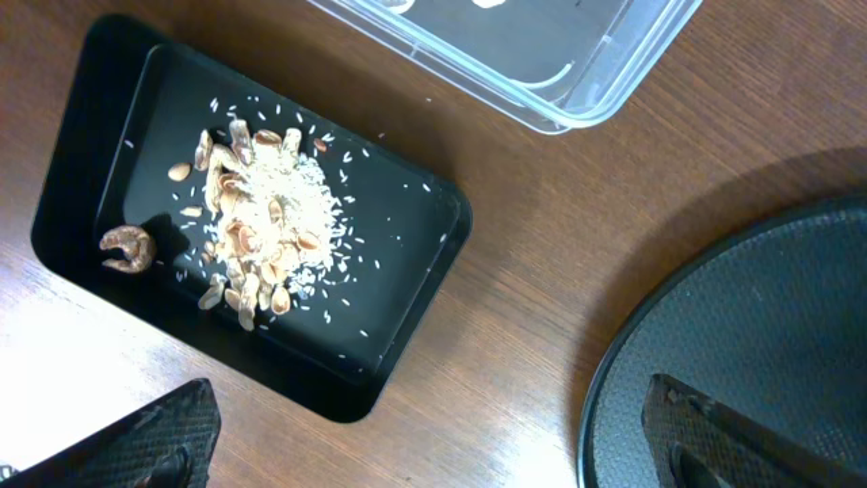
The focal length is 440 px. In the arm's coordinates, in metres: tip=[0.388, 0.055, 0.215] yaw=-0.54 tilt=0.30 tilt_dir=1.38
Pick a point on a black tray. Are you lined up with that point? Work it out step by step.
Black tray: pixel (149, 83)
Going straight down, the gripper lands at: (466, 241)
Gap right in the picture ≈ -0.227 m
Gap up in the picture ≈ 0.106 m
Picture right, in the arm's axes = (cos(yaw), sin(yaw)) = (cos(-0.54), sin(-0.54)) = (0.858, -0.514)
Picture up, in the arm's axes = (-sin(yaw), cos(yaw)) = (0.514, 0.858)
Move = gap right × picture right + gap up × picture up = -0.227 × (0.858, -0.514) + 0.106 × (0.514, 0.858) = (-0.140, 0.208) m
Goal = tip + move = (0.388, 0.055) + (-0.140, 0.208) = (0.248, 0.263) m
Length of the move = √((-0.140)² + 0.208²) = 0.251 m
Lined up (within 0.02 m)? 0.251 ≥ 0.02, so no
